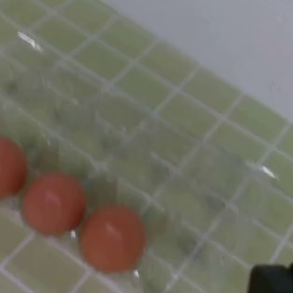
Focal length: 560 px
- Before the grasp: does the egg at [53, 202] fit within a 0.02 m grip aperture?
- No.
- Which is more close to camera, the egg at [53, 202] or the tray at [142, 133]?
- The egg.
